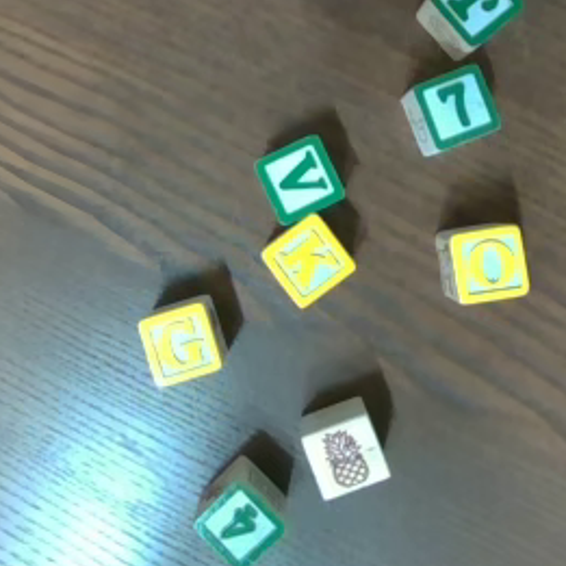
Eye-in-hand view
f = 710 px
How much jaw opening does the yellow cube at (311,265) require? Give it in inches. 1.2 inches
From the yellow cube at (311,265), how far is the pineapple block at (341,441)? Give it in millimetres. 75 millimetres
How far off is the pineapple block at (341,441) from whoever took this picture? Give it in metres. 0.297 metres
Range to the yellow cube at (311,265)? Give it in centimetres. 29.9 centimetres
